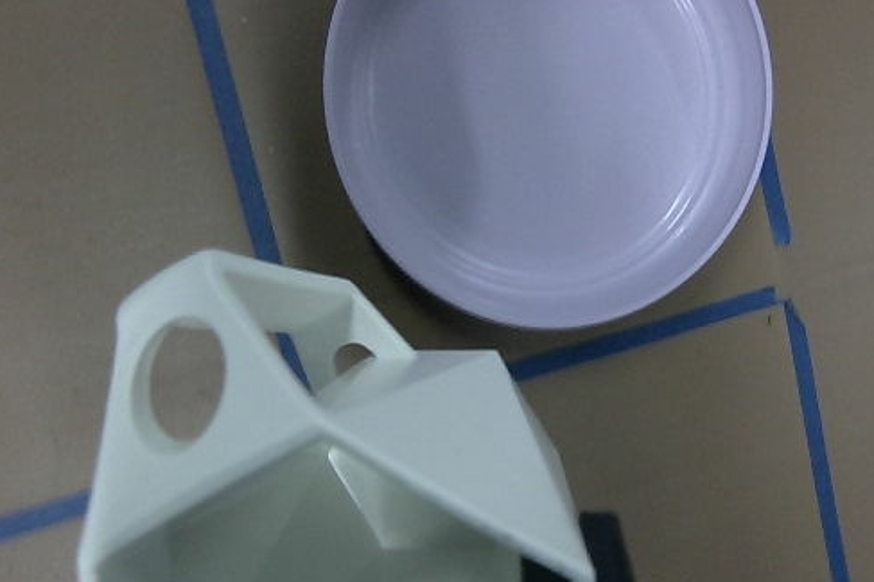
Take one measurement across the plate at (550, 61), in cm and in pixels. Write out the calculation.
Physical span ≈ 19.7 cm
Edges: (325, 88), (770, 88)
Apparent span = 770 − 325 = 445 px
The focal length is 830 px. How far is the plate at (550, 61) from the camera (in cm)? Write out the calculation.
Depth = focal length × physical span ÷ apparent span = 830 × 19.7 ÷ 445 = 36.7 cm
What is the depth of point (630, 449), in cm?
40.2
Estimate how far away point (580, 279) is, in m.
0.378
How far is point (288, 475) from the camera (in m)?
0.194
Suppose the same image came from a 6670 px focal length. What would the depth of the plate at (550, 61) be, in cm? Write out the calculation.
Depth = focal length × physical span ÷ apparent span = 6670 × 19.7 ÷ 445 = 295.3 cm
